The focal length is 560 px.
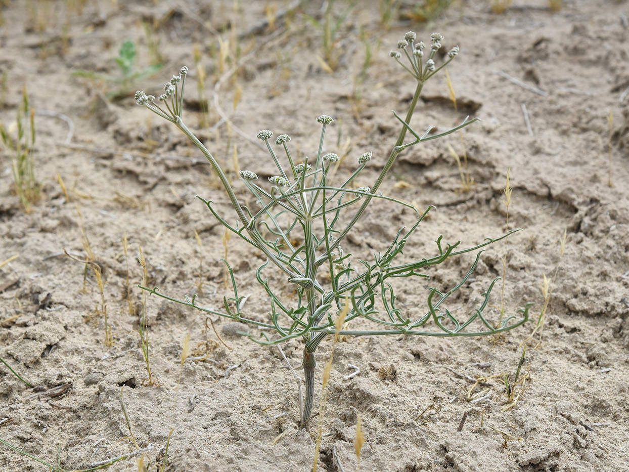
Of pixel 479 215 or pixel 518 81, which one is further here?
pixel 518 81

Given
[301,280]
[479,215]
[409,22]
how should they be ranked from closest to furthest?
[301,280] → [479,215] → [409,22]

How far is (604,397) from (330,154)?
1.31 meters

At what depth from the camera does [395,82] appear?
11.8 feet

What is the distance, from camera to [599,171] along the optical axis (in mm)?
2768

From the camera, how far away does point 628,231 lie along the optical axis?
2438mm

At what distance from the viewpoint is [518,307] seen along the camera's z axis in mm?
2277

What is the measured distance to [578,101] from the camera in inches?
125

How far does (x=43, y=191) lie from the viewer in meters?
2.99

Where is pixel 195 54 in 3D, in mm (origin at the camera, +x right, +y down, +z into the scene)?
(-690, -1051, 3225)

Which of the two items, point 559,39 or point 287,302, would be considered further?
point 559,39

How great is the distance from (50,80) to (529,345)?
3.63 m

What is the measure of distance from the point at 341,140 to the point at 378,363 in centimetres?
151

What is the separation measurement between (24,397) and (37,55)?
3193mm

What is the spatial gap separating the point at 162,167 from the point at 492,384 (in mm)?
2103

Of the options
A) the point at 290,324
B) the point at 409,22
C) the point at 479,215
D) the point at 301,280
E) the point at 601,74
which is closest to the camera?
the point at 301,280

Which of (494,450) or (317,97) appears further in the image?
(317,97)

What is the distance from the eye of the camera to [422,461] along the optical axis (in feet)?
5.62

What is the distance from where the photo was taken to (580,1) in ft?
13.3

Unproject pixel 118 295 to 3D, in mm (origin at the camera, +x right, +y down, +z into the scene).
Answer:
(-848, 257, 2403)

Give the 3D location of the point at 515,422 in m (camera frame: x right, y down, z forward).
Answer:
(0.66, 0.61, 1.84)

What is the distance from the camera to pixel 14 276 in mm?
2464

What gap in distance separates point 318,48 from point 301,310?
2.95 meters
